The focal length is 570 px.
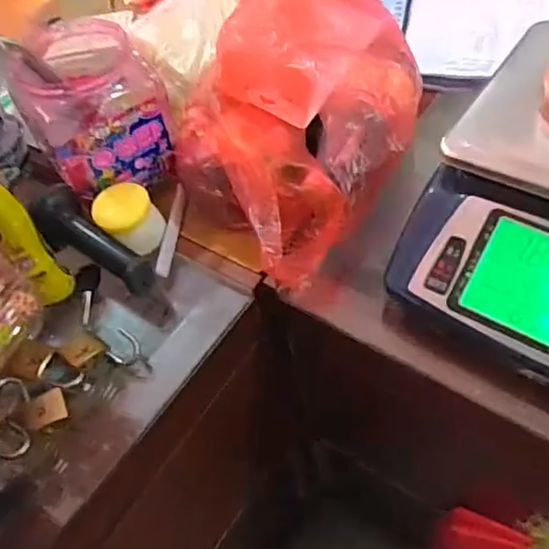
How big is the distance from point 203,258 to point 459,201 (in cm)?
26.6

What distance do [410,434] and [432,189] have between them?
60.8 cm

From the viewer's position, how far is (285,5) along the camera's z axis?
587 mm

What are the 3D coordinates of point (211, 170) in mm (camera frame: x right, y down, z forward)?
(-62, -104, 585)

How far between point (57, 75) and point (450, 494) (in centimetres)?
88.7

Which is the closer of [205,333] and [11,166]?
[205,333]

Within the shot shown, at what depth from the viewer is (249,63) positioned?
619 mm

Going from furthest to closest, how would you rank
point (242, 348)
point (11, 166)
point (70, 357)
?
point (11, 166), point (242, 348), point (70, 357)

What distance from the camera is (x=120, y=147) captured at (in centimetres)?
61.3

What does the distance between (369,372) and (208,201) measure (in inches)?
21.70

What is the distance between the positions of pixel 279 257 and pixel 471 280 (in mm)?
188

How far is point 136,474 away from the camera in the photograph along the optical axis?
54.9cm

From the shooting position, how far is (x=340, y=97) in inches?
23.37

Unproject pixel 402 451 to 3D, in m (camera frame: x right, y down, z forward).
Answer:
(0.234, 0.324, 1.026)

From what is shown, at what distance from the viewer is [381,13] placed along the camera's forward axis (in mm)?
673

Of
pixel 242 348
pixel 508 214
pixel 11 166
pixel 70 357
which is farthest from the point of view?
pixel 11 166

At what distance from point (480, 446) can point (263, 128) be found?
0.695 m

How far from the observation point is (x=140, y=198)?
618 mm

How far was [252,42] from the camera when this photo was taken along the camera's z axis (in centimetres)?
61.8

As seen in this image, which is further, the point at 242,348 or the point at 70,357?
the point at 242,348

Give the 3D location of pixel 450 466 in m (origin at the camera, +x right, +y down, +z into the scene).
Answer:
(0.315, 0.344, 0.997)

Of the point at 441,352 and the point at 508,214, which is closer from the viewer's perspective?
the point at 508,214

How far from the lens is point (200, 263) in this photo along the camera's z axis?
0.608 metres
